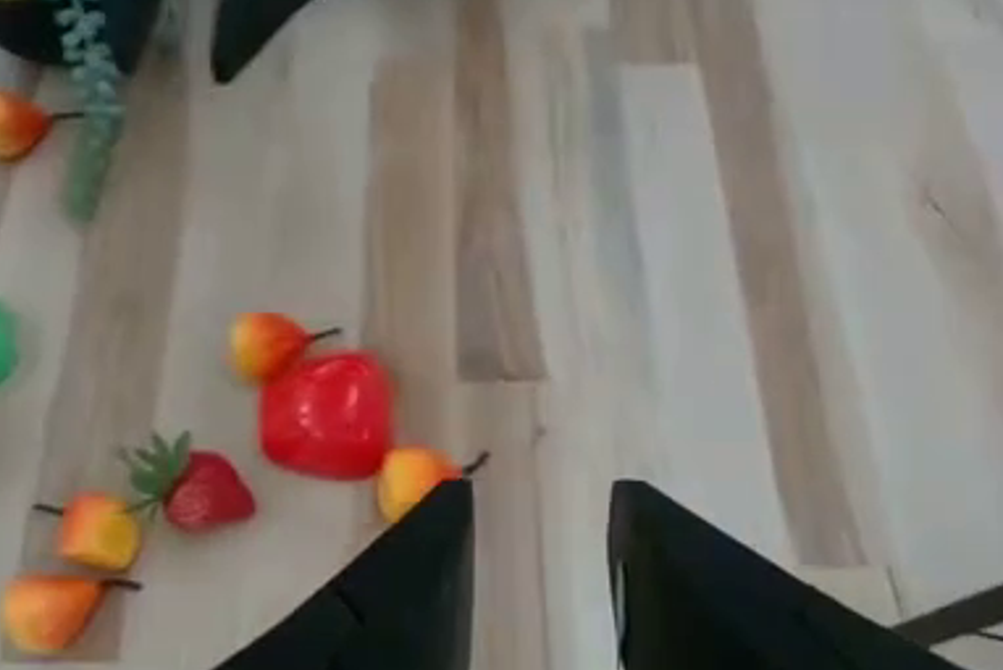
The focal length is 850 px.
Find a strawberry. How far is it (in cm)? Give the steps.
Position in the image: (185, 479)
Edge pixels: (139, 493), (236, 468)
Size in pixels = sqrt((236 - 139)^2 + (493 - 468)^2) = 100 px
Real size: about 3.7 cm
Depth = focal length * real size / size in pixels = 850 * 3.7 / 100 = 31.4 cm
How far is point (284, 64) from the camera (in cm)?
45.9
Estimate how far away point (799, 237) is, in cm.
40.8
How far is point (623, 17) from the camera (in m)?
0.473
